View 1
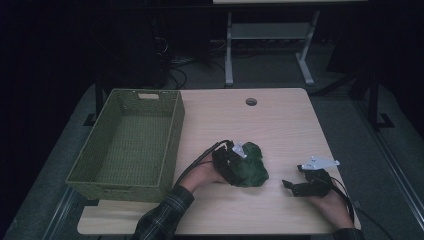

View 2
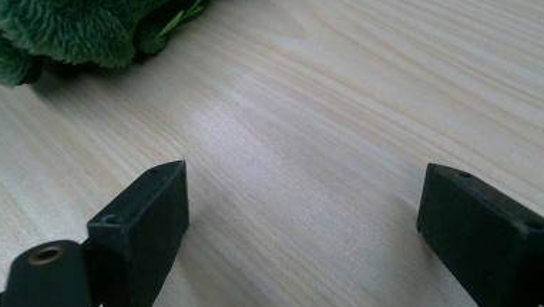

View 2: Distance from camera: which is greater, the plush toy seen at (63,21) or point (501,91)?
Point (501,91).

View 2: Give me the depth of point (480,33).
Around 151mm.

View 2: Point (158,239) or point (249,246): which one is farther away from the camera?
Point (249,246).

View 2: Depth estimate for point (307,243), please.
Around 102mm.

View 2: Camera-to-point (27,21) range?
Around 102mm.

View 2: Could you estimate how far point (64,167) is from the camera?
Around 116mm.

